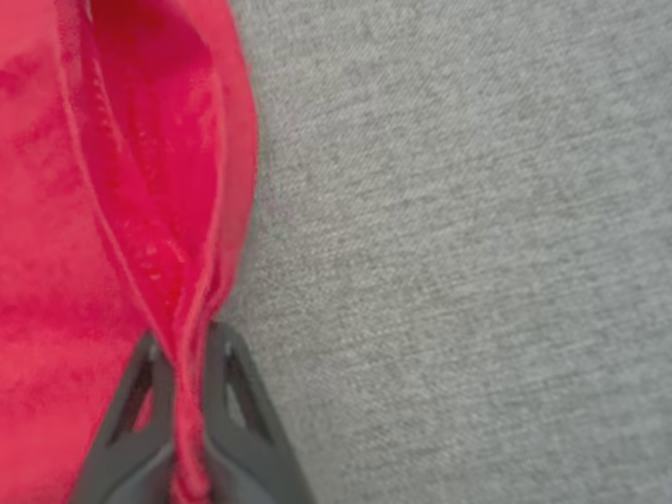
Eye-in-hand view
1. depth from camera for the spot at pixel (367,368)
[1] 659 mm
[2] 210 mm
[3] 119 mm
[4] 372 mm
[3]
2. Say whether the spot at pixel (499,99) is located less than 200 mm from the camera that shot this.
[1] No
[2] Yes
[2]
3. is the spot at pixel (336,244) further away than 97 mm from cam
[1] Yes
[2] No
[1]
